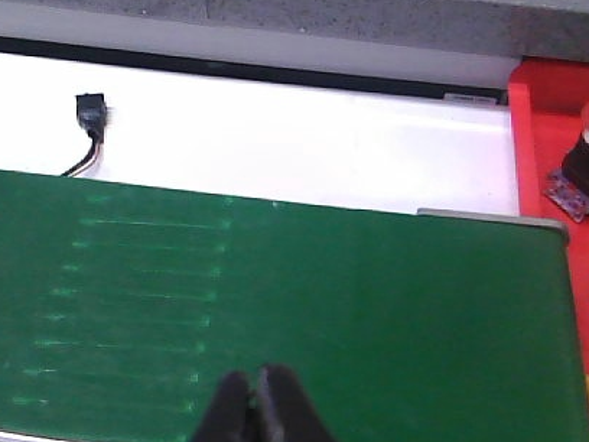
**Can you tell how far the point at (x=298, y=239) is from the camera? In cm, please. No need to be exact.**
37 cm

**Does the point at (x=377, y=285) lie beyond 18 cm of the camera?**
Yes

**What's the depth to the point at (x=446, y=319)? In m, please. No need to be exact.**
0.35 m

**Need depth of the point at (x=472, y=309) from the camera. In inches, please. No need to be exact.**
14 in

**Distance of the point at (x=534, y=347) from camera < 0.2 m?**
No

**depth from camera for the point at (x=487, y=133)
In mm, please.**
525 mm

